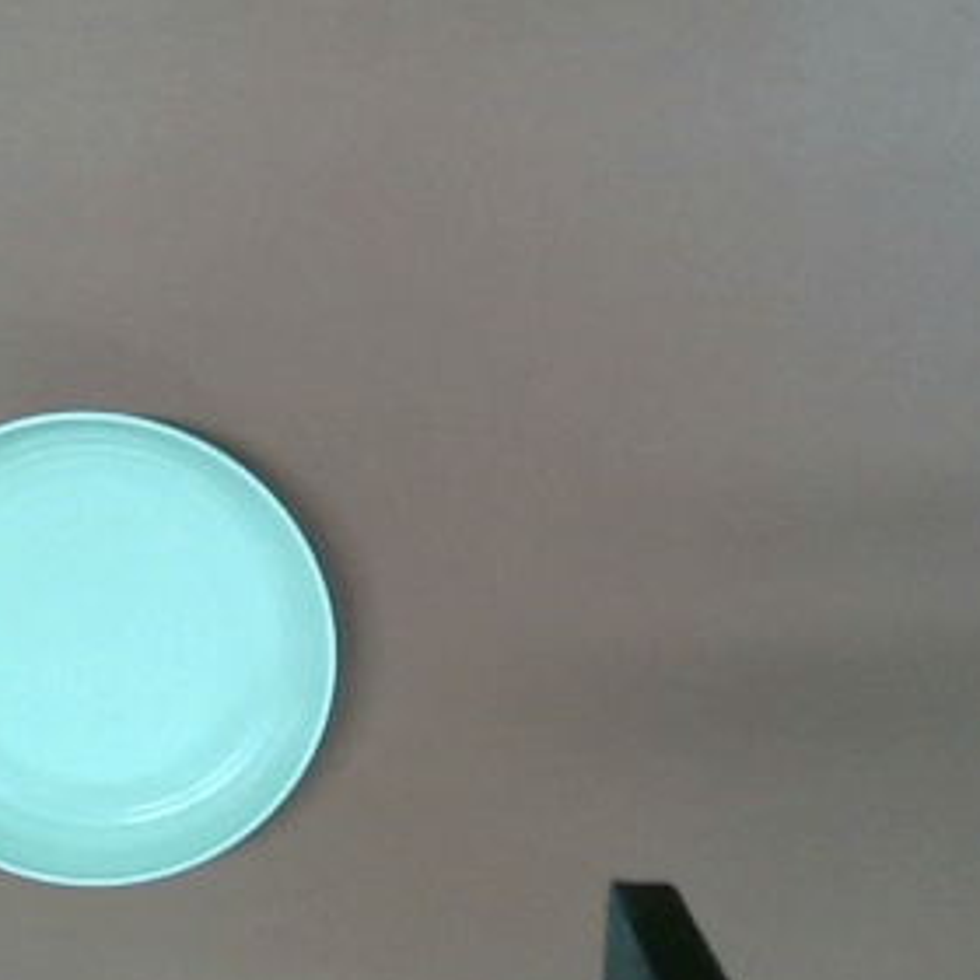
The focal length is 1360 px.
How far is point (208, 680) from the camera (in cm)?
56.7
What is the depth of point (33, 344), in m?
0.55
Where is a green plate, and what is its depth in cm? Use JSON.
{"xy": [96, 645], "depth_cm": 56.6}
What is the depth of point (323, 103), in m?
0.54
